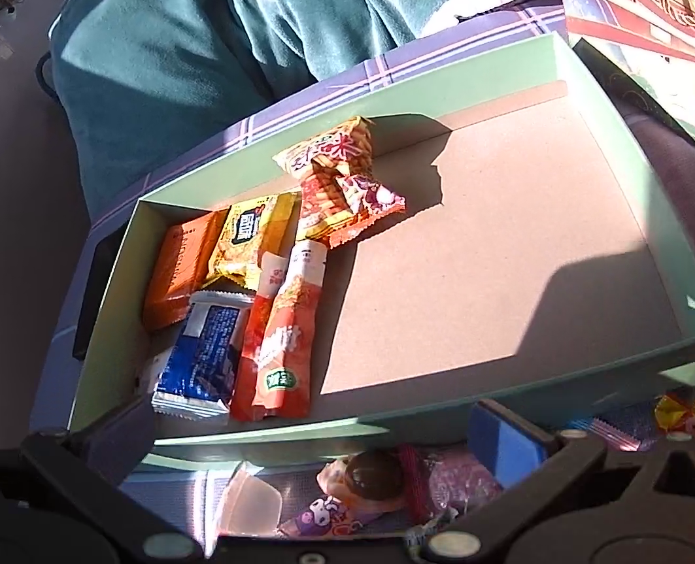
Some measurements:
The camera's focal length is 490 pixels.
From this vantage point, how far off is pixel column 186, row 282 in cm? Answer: 36.2 cm, roughly.
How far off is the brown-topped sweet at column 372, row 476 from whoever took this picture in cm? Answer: Looks like 22.4 cm.
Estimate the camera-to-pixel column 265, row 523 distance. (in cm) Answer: About 23.8 cm from the camera.
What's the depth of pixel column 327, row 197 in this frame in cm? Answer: About 31.3 cm.
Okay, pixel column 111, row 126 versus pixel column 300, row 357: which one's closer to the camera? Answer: Pixel column 300, row 357 is closest.
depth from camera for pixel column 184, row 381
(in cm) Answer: Maybe 29.6 cm.
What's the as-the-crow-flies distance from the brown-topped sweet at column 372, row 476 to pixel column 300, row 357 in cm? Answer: ~9.2 cm
